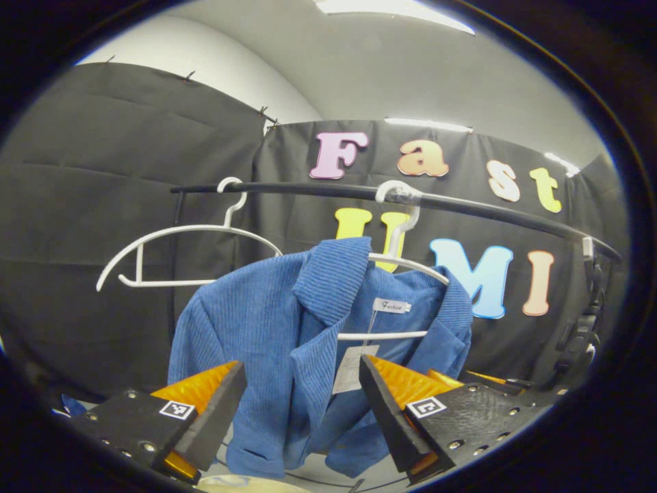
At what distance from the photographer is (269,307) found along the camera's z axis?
0.177 metres

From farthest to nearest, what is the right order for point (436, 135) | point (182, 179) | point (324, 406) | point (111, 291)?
point (436, 135)
point (182, 179)
point (111, 291)
point (324, 406)

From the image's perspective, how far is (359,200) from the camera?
38.24 inches

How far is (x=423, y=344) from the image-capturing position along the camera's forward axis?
22.8 centimetres

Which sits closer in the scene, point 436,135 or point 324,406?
point 324,406

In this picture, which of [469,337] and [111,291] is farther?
[111,291]

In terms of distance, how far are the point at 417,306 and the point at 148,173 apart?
1.019m

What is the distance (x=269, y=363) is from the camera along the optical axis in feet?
0.545

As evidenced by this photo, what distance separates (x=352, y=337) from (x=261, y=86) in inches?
91.23

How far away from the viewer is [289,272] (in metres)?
0.184

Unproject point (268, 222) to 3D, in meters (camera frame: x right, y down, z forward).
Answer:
(-0.286, -0.130, 1.014)

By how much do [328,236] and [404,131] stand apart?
0.760m

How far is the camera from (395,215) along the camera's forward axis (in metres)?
0.889

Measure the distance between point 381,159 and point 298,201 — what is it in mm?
483

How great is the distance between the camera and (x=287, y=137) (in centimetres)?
115.3

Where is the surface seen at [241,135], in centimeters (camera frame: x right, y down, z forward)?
(-48.3, -74.9, 104.9)

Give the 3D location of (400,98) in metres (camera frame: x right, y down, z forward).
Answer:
(1.001, -2.104, 2.038)

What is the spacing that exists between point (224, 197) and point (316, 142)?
615 millimetres

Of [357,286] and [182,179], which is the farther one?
[182,179]

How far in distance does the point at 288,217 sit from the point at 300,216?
0.203 feet

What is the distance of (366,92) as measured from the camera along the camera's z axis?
2.062 m

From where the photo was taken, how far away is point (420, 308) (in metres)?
0.254

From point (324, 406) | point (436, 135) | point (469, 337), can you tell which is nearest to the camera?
point (324, 406)
